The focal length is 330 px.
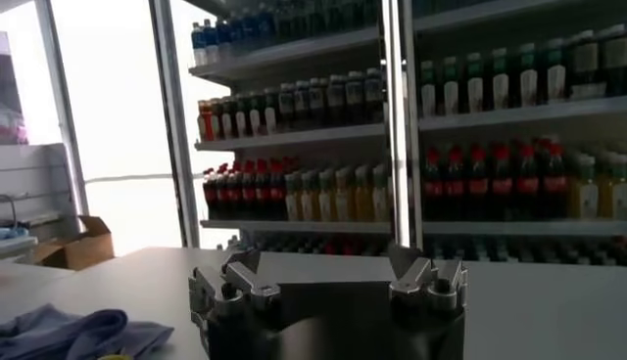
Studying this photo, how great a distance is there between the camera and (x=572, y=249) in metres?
1.10

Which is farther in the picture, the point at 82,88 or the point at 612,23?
the point at 82,88

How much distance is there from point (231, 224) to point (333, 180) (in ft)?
1.66

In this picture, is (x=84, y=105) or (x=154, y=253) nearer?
(x=154, y=253)

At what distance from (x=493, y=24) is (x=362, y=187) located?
2.434ft

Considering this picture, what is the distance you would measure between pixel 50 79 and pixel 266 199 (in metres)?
2.70

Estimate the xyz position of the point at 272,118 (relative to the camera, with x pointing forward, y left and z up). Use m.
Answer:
(1.340, 0.183, 0.269)

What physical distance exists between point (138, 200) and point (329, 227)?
2005 millimetres

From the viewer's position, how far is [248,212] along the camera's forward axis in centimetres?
143.7

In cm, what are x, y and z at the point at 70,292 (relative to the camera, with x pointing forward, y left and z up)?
(65.9, 50.6, -22.3)

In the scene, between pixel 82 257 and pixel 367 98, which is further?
pixel 82 257

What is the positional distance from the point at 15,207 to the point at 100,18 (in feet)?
5.52

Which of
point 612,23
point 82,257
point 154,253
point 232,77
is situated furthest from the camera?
point 82,257

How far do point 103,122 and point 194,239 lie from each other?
127.3 centimetres

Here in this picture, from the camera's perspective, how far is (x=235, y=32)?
1393 millimetres

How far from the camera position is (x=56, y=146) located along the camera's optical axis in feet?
9.47

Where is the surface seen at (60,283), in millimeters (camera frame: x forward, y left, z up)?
(713, 569, -220)

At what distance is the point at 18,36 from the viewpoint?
2864mm

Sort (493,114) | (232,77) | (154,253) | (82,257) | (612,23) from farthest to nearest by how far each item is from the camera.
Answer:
(82,257) > (232,77) > (612,23) > (493,114) > (154,253)

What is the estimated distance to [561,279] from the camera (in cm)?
51.7

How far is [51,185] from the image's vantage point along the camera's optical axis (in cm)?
287.7

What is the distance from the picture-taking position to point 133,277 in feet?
2.33

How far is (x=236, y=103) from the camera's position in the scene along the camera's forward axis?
55.45 inches
